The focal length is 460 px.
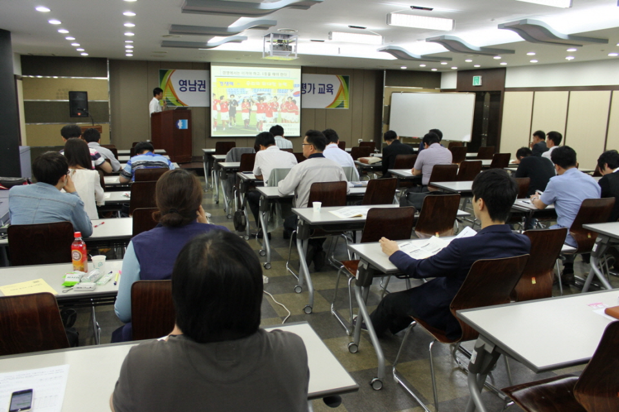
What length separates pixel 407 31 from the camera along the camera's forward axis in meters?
8.27

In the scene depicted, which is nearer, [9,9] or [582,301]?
[582,301]

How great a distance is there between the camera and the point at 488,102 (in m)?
13.2

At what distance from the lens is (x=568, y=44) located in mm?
7320

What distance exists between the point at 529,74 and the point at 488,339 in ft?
38.5

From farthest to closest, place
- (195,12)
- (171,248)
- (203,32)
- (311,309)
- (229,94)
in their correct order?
(229,94), (203,32), (195,12), (311,309), (171,248)

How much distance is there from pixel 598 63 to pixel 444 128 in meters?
3.93

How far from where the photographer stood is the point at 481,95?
13.4 m

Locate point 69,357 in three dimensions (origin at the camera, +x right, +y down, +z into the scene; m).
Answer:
(-0.87, 0.55, 1.66)

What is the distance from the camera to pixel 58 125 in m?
11.5

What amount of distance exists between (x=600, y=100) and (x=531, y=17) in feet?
15.1

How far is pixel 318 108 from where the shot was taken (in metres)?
14.1

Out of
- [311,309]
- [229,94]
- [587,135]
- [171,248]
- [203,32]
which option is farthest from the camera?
[229,94]

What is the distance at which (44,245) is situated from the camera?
284 cm

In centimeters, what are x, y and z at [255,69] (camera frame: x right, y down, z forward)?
(-154, -384, 1284)

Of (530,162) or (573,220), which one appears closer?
(573,220)

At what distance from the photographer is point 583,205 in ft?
13.0

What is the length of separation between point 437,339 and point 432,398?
18.4 inches

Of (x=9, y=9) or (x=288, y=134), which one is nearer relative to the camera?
(x=9, y=9)

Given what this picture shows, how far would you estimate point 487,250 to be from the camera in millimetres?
2391

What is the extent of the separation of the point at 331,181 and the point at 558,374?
8.53 feet

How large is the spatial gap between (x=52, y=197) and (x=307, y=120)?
11.5 meters

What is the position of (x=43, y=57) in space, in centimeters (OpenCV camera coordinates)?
(-664, -370, 1138)
